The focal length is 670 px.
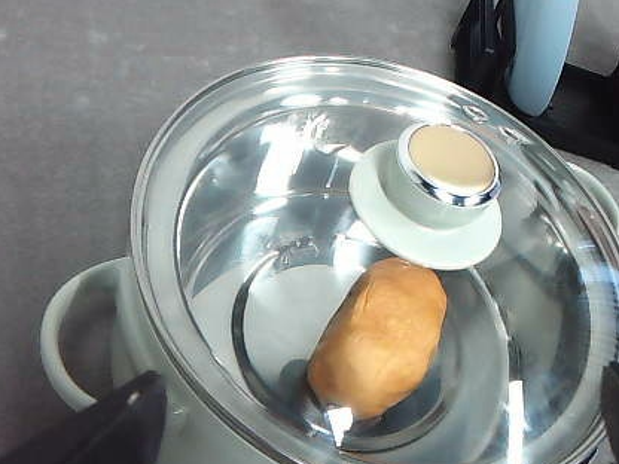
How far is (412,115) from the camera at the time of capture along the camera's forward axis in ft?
1.278

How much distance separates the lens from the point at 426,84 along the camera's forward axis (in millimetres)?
384

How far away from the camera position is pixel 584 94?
2.144 ft

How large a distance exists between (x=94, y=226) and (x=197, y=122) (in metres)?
0.153

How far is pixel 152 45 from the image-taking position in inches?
22.17

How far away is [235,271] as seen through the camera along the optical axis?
1.272 feet

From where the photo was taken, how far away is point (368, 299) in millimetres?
336

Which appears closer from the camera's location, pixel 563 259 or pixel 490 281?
pixel 563 259

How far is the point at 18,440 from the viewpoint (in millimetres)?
364

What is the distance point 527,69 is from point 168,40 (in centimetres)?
29.3

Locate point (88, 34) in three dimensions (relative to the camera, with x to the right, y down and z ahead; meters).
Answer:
(-0.171, -0.155, 0.553)

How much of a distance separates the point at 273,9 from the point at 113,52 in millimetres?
159

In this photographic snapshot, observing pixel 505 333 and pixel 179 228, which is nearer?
pixel 179 228

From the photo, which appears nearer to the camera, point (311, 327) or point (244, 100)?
point (244, 100)

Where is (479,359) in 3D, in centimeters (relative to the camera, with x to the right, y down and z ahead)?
(10.4, 7.8, 40.6)

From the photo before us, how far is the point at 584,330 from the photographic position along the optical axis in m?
0.336

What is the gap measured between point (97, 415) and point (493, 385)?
0.327 m
